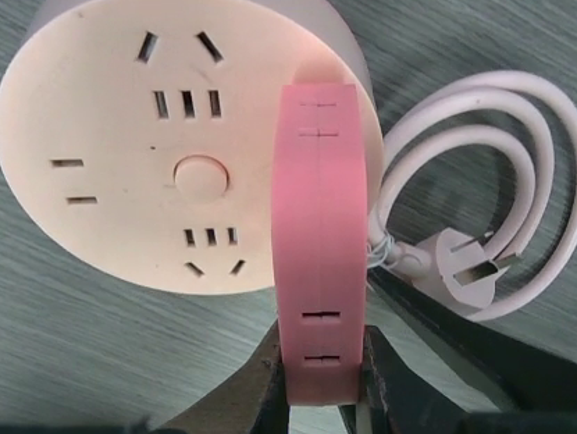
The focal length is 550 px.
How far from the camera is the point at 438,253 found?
0.208 m

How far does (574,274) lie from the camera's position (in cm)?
24.9

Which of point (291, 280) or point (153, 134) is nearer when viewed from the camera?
point (291, 280)

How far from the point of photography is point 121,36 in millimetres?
125

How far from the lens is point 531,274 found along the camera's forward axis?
0.249 metres

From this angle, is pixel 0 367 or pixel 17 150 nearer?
pixel 17 150

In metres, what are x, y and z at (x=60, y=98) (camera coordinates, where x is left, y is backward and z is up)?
(0.052, -0.134, 0.027)

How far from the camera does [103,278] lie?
249 mm

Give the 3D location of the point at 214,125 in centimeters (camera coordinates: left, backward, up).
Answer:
(1.8, -13.8, 2.2)

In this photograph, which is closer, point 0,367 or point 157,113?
point 157,113

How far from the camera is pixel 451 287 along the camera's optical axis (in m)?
0.204

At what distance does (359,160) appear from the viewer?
0.101 m

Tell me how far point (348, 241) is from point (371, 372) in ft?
0.098

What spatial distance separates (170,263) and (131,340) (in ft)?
0.348

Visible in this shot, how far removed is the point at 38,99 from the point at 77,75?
0.46 inches

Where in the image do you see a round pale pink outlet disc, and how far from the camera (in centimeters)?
(159, 138), 14.0 centimeters

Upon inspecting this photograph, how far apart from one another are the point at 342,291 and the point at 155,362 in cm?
18.1

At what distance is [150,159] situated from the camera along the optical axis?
14.4cm
